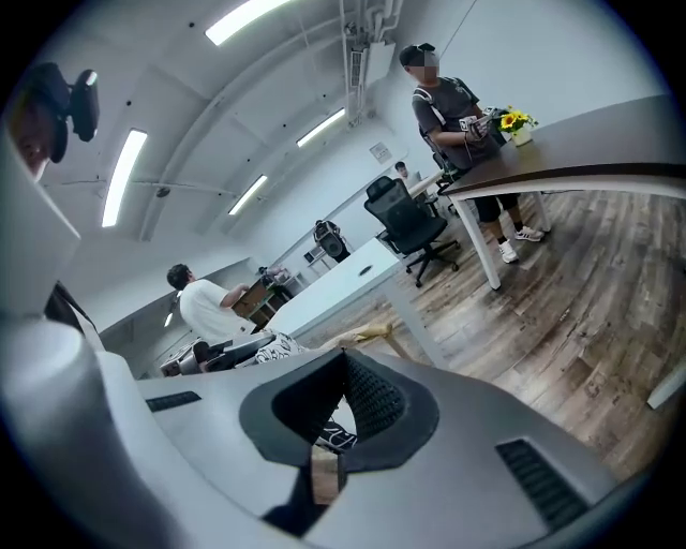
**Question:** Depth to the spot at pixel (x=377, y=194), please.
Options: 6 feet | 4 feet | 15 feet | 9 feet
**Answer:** 6 feet

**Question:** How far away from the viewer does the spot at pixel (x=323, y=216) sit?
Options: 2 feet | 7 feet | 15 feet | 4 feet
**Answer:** 15 feet

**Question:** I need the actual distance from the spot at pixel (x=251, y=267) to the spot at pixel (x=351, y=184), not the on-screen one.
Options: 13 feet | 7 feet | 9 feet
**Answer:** 13 feet

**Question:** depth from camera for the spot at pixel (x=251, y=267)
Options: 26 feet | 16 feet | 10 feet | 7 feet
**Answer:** 16 feet

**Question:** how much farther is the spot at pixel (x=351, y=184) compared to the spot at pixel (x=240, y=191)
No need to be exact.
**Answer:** 3 feet

